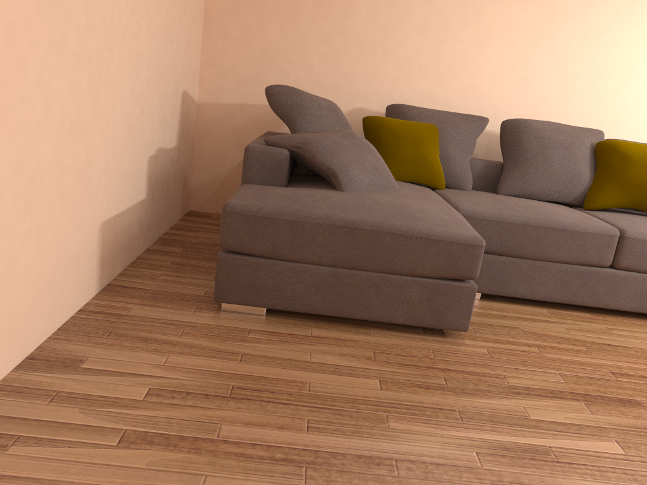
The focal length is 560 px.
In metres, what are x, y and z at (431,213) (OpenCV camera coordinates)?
(0.56, -0.15, 2.88)

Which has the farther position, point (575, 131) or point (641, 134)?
point (641, 134)

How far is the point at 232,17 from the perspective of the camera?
4345 mm

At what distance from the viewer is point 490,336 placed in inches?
114

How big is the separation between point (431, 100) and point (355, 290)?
2.38 metres

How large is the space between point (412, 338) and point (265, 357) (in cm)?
78

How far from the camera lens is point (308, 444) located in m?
1.81

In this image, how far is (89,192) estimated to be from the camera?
8.25 ft

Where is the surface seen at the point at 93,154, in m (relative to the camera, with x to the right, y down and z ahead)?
(-1.03, -0.39, 2.50)

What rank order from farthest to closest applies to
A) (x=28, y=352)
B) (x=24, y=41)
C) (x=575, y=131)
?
(x=575, y=131) > (x=28, y=352) > (x=24, y=41)

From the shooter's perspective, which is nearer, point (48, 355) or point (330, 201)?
point (48, 355)

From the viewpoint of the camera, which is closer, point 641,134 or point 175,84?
point 175,84

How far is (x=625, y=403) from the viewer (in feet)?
7.77

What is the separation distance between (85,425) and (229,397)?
483mm

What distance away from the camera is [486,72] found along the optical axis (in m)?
4.46

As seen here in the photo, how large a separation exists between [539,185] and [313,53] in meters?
2.00

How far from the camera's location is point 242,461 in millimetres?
1688

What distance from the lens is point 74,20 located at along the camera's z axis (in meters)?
2.15

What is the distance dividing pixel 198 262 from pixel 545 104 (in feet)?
9.99

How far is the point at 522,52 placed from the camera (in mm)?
4419

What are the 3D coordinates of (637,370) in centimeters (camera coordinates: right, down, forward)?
(152, 62, 272)

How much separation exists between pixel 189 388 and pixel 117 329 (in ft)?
1.87

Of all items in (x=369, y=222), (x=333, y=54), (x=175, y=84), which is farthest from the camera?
(x=333, y=54)
